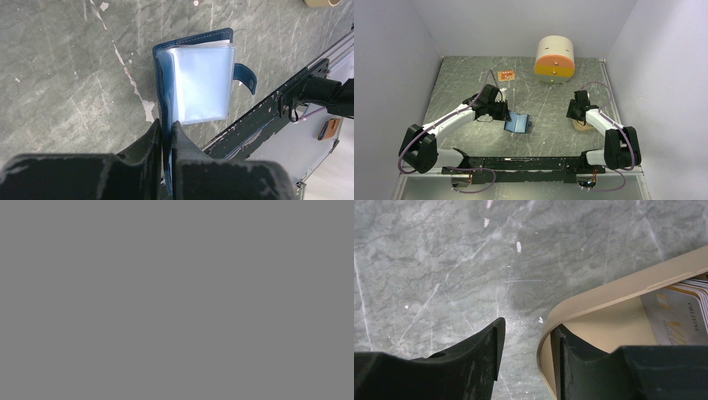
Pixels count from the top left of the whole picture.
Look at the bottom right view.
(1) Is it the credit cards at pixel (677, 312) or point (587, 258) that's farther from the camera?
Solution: Point (587, 258)
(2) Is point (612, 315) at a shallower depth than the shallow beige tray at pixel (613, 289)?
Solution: No
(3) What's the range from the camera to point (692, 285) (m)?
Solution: Around 0.10 m
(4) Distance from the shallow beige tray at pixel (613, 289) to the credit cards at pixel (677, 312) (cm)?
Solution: Around 4 cm
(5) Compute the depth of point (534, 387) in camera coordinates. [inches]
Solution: Around 8 in
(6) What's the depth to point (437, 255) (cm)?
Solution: Around 16 cm
